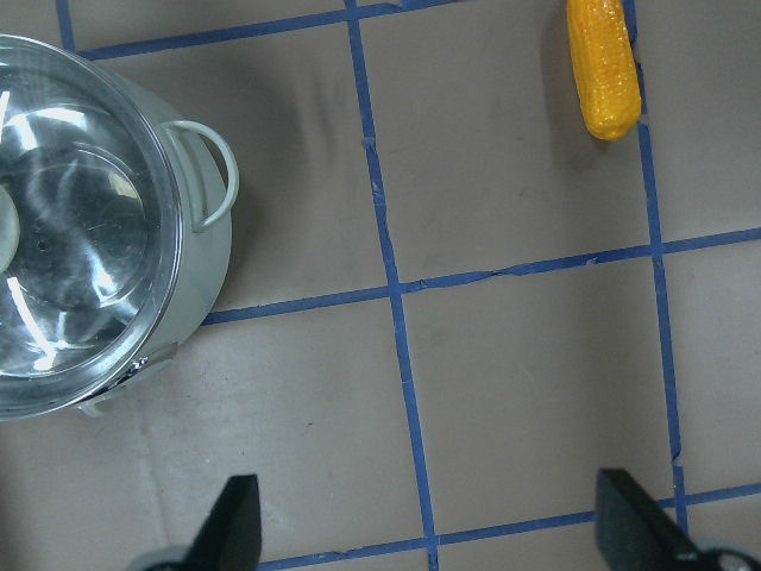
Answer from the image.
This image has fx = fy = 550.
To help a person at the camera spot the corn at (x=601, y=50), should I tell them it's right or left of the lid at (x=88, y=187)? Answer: right
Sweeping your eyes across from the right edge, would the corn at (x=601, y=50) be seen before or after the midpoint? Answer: before
